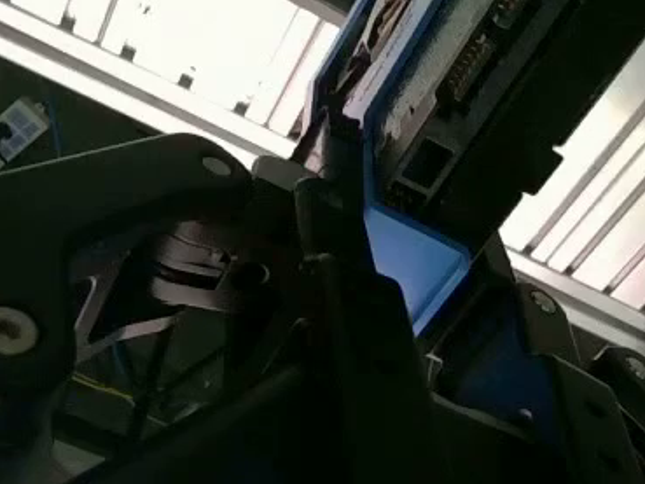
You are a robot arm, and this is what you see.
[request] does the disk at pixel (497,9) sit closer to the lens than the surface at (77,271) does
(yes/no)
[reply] No
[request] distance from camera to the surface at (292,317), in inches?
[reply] 3.7in
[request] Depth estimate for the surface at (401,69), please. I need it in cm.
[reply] 14.4cm
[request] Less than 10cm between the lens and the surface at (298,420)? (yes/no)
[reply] Yes
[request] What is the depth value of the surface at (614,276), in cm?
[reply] 53.2cm
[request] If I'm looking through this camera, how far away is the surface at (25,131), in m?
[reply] 1.344m
